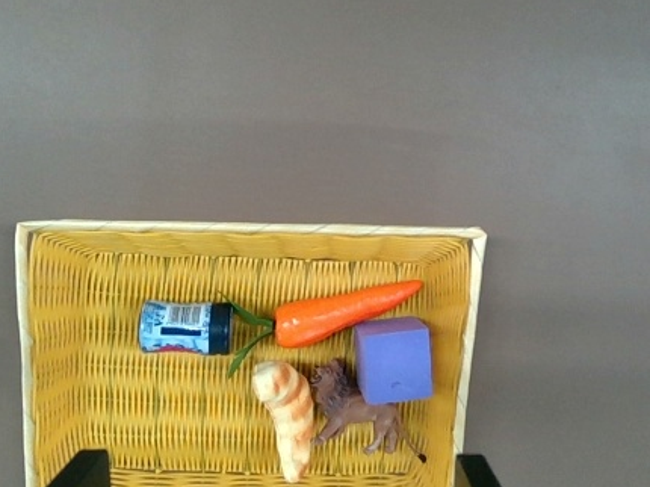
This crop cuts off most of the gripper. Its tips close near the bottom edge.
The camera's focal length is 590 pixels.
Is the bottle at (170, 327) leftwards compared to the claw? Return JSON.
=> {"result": true}
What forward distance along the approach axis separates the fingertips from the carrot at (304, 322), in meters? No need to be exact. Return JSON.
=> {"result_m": 0.36}
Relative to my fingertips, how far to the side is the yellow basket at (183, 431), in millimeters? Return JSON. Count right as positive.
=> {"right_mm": -125}
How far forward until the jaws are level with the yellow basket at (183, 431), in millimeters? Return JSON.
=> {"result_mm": 388}
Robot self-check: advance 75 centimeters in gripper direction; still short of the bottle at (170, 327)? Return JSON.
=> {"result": false}
